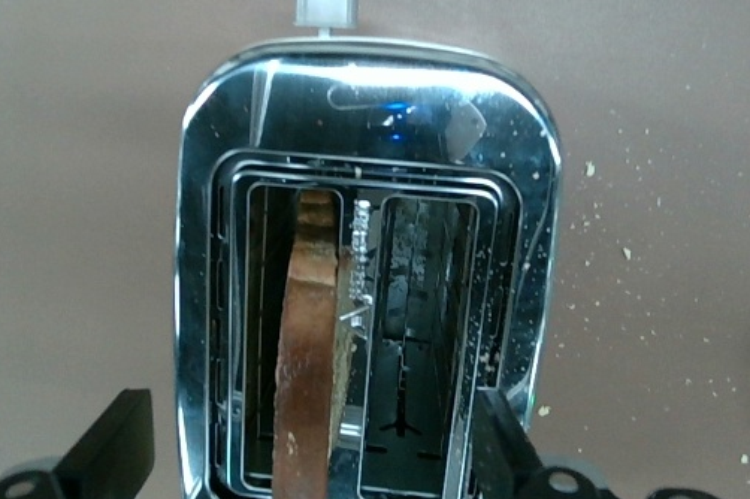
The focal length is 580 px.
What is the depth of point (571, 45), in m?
0.37
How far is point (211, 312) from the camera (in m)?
0.23
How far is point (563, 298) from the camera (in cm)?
41.0
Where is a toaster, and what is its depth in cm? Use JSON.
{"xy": [369, 180], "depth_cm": 21.7}
